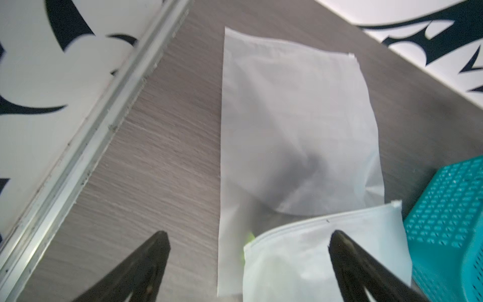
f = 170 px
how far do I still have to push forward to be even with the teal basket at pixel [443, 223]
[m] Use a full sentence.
To be level with the teal basket, the gripper must still advance 0.088 m.
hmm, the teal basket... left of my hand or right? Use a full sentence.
Relative to my fingers, the teal basket is on my right.
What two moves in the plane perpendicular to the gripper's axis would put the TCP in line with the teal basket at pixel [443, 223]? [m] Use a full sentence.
The sideways and vertical offset from the gripper's axis to the teal basket at pixel [443, 223] is 0.253 m right and 0.095 m down.
